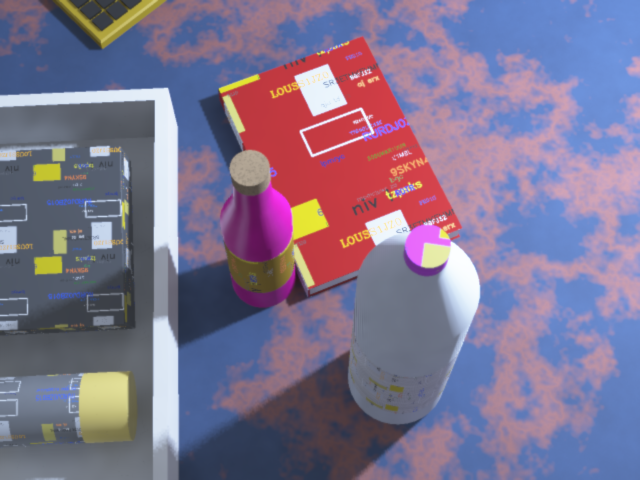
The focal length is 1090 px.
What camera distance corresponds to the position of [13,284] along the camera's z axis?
95.1cm

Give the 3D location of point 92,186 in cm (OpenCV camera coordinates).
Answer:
(-20.1, -4.7, 96.5)

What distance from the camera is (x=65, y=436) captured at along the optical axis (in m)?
0.926

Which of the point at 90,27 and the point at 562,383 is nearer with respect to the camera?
the point at 562,383

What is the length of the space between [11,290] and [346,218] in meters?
0.311

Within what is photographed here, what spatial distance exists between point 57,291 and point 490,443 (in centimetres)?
40.4

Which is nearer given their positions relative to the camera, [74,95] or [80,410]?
[80,410]

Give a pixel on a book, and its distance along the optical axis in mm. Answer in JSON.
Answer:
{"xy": [337, 159], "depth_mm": 1055}

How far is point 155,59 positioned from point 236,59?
0.083 metres

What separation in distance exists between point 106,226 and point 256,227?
0.163 m

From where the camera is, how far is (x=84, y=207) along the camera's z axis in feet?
3.157

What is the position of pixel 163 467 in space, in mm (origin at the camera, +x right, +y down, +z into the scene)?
(-127, 185, 887)

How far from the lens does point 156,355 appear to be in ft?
3.030

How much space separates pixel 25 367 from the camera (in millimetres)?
994

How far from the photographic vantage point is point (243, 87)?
1086 millimetres

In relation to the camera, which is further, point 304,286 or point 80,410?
point 304,286

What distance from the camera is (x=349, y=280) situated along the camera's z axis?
102.9 cm

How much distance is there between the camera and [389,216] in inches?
40.63
